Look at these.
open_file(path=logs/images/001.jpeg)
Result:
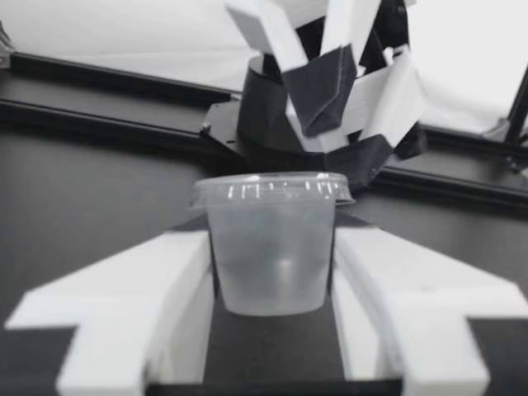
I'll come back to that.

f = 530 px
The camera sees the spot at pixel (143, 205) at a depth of 18 inches.
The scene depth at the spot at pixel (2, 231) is 16 inches.
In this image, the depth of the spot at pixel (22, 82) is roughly 26 inches.
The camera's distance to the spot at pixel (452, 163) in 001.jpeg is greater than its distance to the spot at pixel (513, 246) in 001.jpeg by 6 inches.
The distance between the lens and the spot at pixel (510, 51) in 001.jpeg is 31 inches.
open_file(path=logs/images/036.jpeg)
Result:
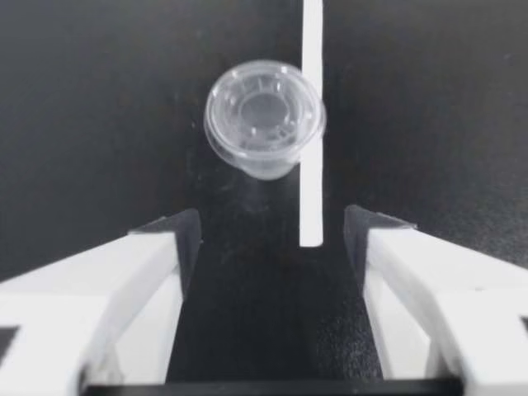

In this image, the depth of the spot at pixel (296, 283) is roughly 8 inches.
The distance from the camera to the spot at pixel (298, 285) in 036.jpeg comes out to 8 inches.
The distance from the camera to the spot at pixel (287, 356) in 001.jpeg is 13 inches.
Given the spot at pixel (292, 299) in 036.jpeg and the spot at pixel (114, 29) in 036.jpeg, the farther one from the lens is the spot at pixel (114, 29) in 036.jpeg.
